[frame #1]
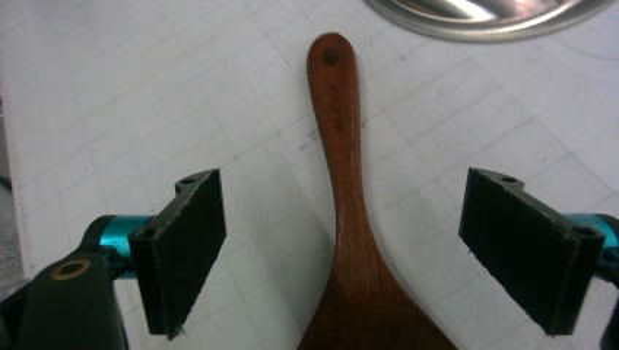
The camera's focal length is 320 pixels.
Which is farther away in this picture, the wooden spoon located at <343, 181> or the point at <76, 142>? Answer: Farther: the point at <76, 142>
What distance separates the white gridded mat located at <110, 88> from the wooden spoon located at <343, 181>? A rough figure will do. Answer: Around 16 cm.
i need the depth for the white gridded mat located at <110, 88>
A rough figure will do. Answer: I'd estimate 19 cm.
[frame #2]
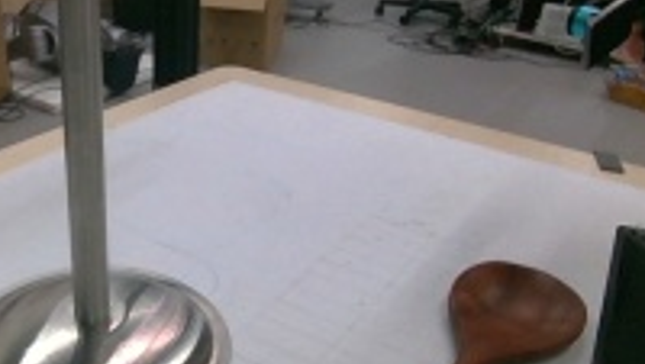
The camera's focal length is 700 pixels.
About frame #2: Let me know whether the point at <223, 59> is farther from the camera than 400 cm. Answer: nope
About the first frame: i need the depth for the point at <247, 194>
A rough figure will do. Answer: 15 cm or so.
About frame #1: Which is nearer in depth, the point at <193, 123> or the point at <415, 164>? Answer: It's the point at <415, 164>.
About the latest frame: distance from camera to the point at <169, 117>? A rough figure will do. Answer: The point at <169, 117> sits about 68 cm away.
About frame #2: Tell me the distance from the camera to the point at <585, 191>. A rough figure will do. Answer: Approximately 63 cm.
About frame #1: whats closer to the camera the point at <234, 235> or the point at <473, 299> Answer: That's the point at <473, 299>.
